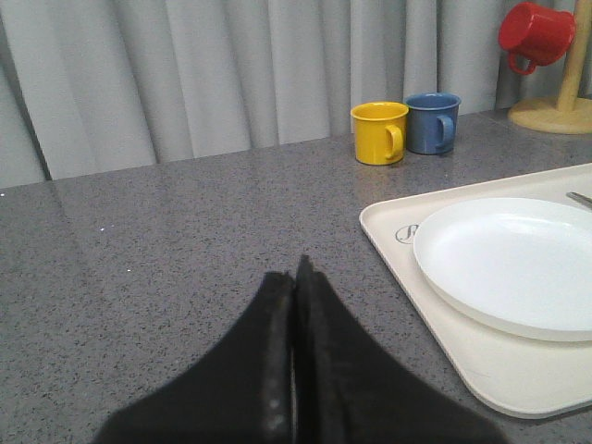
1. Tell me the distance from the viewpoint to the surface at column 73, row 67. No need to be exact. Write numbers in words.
Six hundred sixteen millimetres
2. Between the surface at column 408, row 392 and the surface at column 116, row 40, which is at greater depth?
The surface at column 116, row 40
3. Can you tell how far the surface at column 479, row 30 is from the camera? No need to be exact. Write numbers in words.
Seven hundred seven millimetres
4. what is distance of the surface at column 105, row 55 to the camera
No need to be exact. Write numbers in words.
Six hundred seventeen millimetres
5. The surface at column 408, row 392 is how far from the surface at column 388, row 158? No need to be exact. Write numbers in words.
Five hundred sixty-eight millimetres
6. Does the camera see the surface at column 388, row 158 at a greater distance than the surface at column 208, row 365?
Yes
